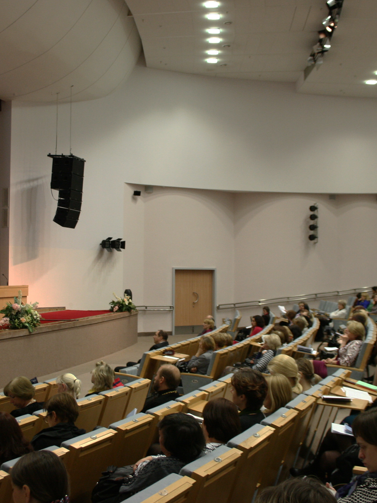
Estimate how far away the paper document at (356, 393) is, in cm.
385.5
